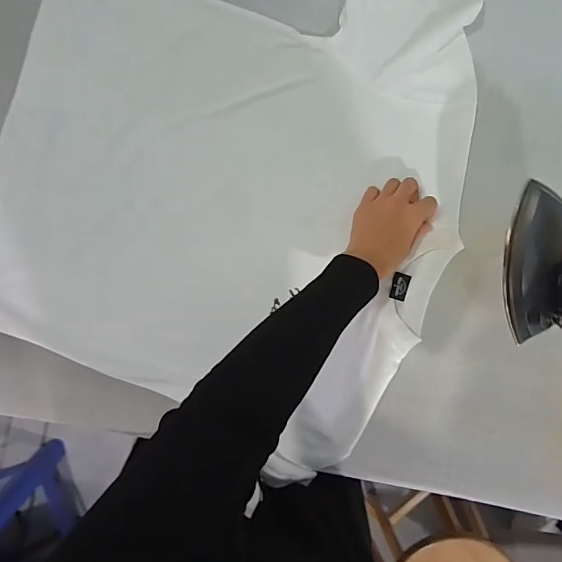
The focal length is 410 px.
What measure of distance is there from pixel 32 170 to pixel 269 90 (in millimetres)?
345

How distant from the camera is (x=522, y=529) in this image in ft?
5.33

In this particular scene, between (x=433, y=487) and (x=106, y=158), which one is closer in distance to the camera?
(x=106, y=158)

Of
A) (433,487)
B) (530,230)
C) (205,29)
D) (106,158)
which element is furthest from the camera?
(433,487)

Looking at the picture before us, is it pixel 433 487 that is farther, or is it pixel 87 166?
pixel 433 487

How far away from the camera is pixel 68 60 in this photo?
540 mm

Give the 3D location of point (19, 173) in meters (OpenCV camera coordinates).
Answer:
(-0.355, -0.151, 0.587)

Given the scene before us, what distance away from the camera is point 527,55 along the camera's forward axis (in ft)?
1.76

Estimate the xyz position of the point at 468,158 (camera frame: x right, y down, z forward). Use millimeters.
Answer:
(273, -179, 564)

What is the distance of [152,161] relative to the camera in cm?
58.1

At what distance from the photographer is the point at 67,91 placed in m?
0.55

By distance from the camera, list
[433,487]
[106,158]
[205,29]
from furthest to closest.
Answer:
[433,487], [106,158], [205,29]

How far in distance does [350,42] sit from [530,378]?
0.57 m

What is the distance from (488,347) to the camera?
2.063ft

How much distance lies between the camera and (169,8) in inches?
20.17

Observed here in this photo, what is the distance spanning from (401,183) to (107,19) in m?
0.43

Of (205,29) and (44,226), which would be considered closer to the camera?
(205,29)

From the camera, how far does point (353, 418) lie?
25.15 inches

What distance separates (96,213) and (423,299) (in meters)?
0.50

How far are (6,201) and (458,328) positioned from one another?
0.68 m

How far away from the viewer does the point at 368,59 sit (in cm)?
54.7

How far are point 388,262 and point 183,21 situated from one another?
40.7cm

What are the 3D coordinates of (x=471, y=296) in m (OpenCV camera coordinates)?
(0.293, 0.021, 0.610)
